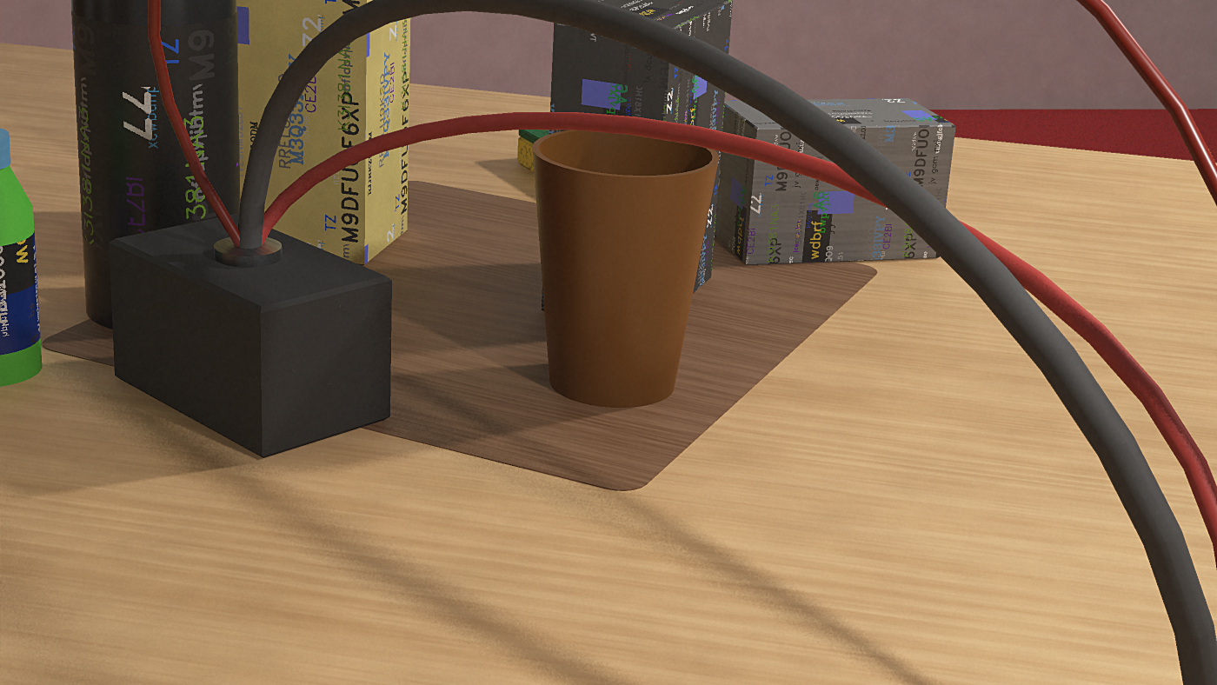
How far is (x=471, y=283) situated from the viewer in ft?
3.257

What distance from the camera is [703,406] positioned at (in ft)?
2.795

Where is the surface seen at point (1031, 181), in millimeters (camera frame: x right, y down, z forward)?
(284, -108, 1250)

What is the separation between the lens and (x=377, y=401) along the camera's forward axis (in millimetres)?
809

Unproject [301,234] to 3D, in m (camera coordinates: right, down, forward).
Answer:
(-0.167, -0.059, 1.013)

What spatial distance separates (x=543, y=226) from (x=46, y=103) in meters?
0.609

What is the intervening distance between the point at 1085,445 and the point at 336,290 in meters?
0.339

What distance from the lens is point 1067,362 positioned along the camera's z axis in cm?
49.1

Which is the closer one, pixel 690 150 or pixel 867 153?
pixel 867 153

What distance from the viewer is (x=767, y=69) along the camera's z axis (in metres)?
4.293

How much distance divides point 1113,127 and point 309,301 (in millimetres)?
3849

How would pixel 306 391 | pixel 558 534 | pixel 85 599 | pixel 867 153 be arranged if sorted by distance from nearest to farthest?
1. pixel 867 153
2. pixel 85 599
3. pixel 558 534
4. pixel 306 391

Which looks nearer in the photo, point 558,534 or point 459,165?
point 558,534

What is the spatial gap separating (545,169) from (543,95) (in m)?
3.420

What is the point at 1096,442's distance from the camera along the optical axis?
49.0 cm

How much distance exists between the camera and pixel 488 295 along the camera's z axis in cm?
97.6

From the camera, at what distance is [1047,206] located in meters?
1.195

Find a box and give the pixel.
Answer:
(820, 211)
